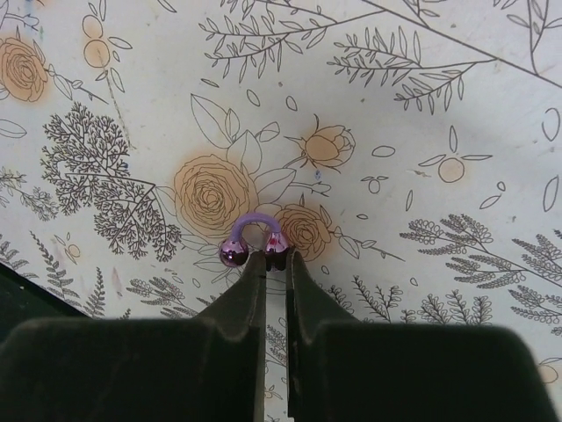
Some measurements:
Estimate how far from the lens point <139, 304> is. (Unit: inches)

Approximately 7.4 inches.

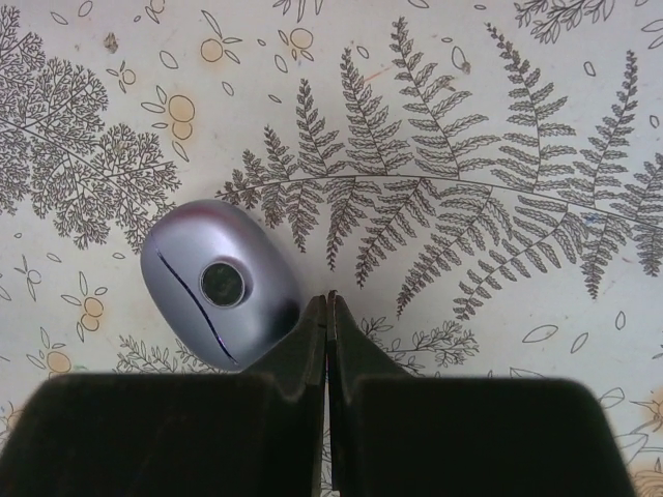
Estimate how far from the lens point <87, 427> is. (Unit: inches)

Approximately 1.2 inches.

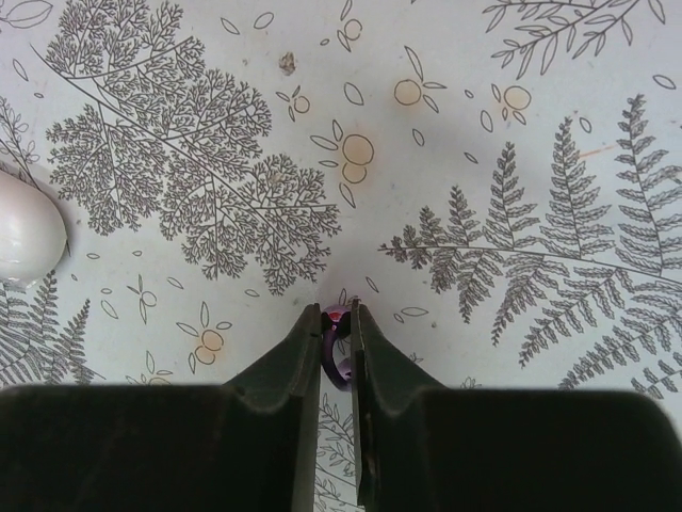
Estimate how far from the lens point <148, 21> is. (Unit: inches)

Approximately 5.7 inches.

